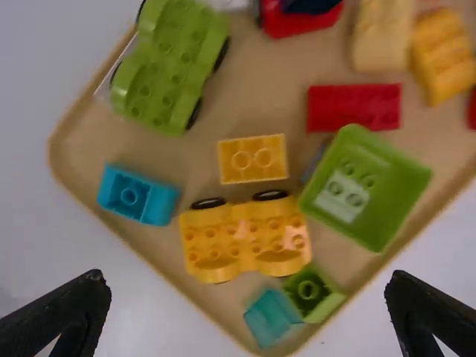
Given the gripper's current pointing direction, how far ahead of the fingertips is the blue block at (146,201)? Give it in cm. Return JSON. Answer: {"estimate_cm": 12.4}
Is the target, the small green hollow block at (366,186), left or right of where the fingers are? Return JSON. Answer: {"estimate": "right"}
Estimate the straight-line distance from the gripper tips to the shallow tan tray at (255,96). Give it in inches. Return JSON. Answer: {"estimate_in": 6.6}
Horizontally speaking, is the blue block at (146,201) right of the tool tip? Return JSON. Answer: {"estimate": false}
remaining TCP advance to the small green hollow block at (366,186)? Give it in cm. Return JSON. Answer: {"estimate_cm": 11.5}
